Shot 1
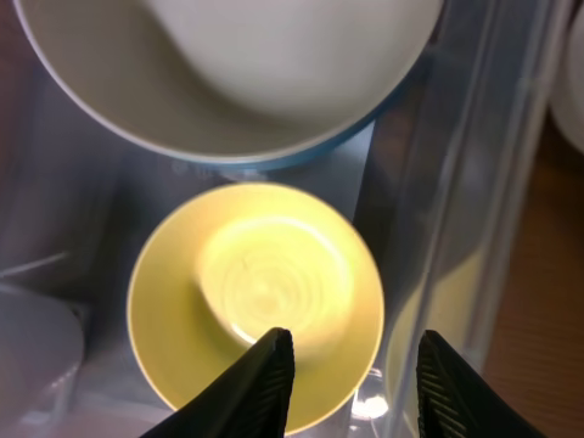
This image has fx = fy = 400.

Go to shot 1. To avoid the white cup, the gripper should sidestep right.
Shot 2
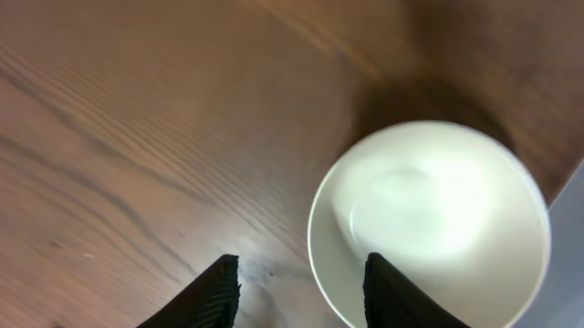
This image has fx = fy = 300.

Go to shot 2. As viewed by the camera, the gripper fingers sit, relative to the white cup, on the left.
